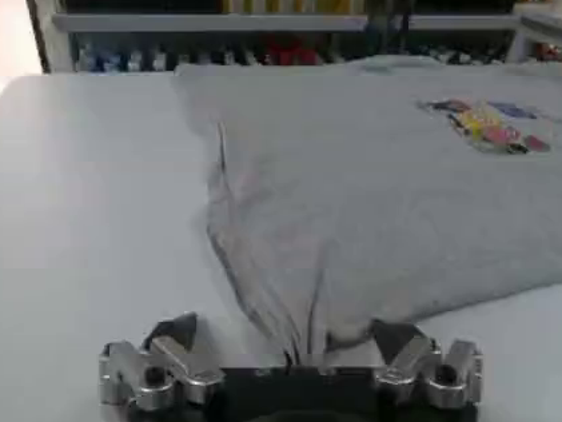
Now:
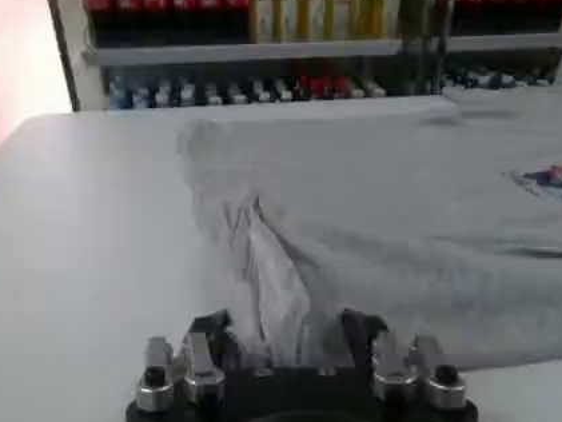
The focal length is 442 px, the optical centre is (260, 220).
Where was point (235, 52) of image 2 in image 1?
[206, 22]
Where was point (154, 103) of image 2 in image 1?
[126, 70]
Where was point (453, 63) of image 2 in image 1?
[415, 41]
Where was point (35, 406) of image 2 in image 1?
[71, 302]
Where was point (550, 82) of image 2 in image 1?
[503, 61]
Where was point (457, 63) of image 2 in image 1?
[419, 41]
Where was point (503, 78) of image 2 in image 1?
[461, 56]
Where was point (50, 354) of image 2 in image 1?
[76, 267]
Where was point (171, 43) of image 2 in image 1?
[143, 11]
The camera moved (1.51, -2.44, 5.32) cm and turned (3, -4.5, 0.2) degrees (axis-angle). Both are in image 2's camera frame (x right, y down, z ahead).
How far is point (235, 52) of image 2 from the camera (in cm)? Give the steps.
Match in image 1: (206, 22)
Lens distortion: small
Corrected for the turn = (206, 22) rotated by (-3, 4.5, -0.2) degrees = (241, 50)
Disparity in x = 241 - 235 = 6 px, too small to triangulate
Depth: about 120.0 cm
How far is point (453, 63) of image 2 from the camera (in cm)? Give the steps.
Match in image 1: (415, 41)
Lens distortion: small
Corrected for the turn = (415, 41) rotated by (-3, 4.5, -0.2) degrees = (451, 62)
Disparity in x = 451 - 453 = -2 px, too small to triangulate
Depth: about 150.3 cm
